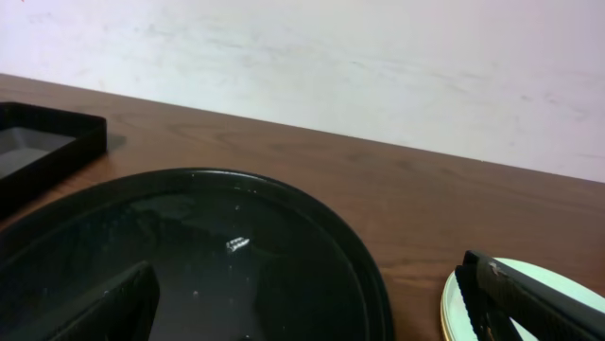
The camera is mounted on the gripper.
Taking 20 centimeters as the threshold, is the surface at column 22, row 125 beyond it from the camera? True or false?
true

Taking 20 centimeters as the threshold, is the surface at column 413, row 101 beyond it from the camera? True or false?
true

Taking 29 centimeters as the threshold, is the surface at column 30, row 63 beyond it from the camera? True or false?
true

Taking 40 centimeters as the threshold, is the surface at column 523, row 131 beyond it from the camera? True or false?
true

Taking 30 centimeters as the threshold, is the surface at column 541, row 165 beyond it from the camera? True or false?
true

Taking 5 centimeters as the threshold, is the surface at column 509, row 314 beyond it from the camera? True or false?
true

